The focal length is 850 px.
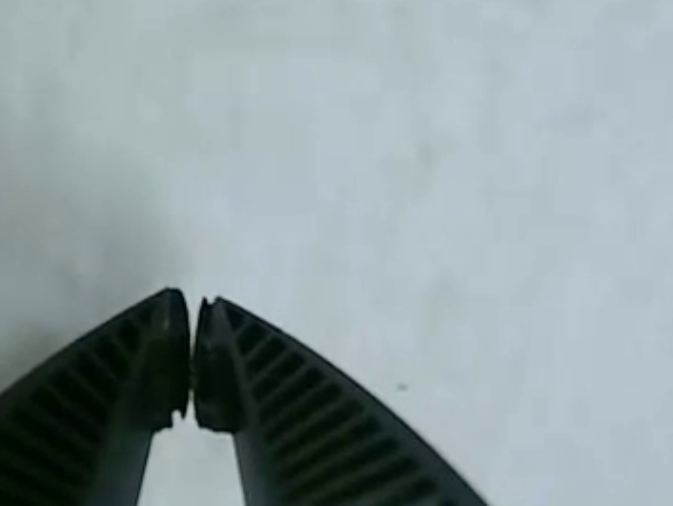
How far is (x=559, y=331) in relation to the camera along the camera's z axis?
0.628 ft

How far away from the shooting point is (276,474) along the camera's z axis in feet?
0.320

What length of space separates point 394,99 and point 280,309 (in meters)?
0.049

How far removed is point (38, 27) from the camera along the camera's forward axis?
5.93 inches

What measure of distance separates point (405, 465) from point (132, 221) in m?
0.080

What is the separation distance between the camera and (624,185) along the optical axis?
19.7 cm

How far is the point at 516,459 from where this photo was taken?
0.616 feet

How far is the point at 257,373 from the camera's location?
0.382 ft

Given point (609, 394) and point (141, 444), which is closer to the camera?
point (141, 444)

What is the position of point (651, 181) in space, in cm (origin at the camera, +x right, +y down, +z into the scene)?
(7.0, -1.6, 20.0)

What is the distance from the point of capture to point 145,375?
0.374 feet

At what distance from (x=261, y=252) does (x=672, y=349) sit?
3.85 inches

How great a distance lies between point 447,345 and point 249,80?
68 mm

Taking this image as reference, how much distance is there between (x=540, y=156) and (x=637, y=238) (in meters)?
0.030

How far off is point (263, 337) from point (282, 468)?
2.9 centimetres

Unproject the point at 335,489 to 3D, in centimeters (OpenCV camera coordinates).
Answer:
(0.0, 2.6, 9.5)

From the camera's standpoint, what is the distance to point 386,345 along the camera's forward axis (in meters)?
0.177

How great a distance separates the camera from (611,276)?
0.643 ft

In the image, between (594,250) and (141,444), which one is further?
(594,250)

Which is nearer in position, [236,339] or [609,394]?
[236,339]

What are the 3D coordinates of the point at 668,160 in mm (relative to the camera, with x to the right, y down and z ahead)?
(74, -21, 201)
